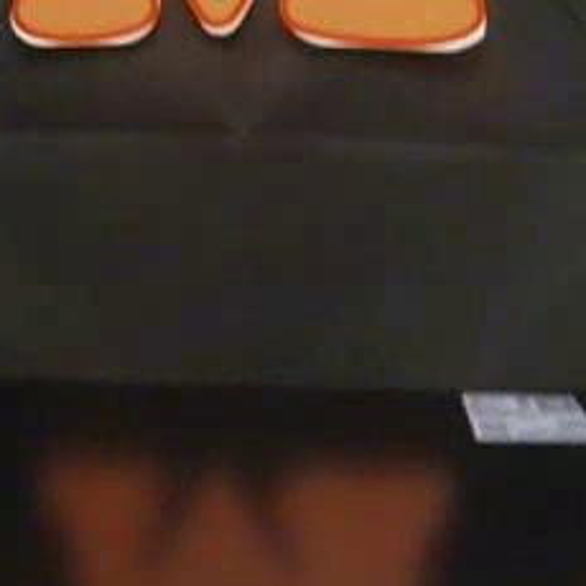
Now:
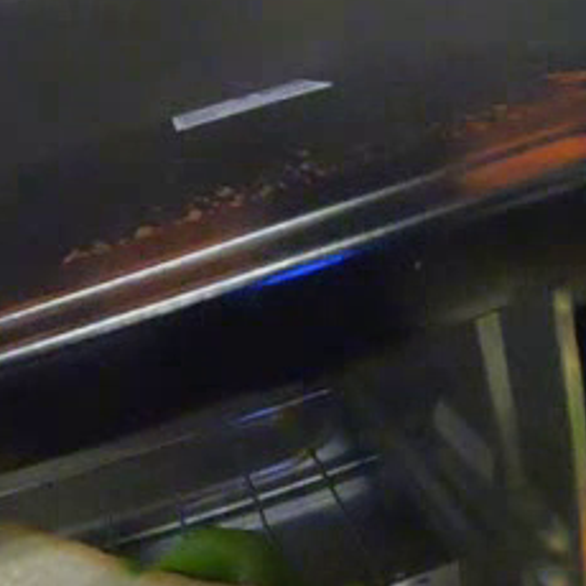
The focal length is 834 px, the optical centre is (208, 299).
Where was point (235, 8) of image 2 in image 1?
[505, 215]
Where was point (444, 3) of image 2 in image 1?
out of view
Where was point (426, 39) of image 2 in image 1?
out of view
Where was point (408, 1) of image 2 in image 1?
out of view
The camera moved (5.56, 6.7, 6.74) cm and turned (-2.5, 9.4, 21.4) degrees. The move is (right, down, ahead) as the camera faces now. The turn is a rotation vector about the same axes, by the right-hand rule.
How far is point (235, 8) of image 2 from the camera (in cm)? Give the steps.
Same point in image 1: (505, 215)
Lens distortion: too large to triangulate
Depth ≈ 49.9 cm
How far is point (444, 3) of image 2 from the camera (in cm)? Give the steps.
Same point in image 1: out of view, so can't triangulate
Depth ≈ 50.8 cm
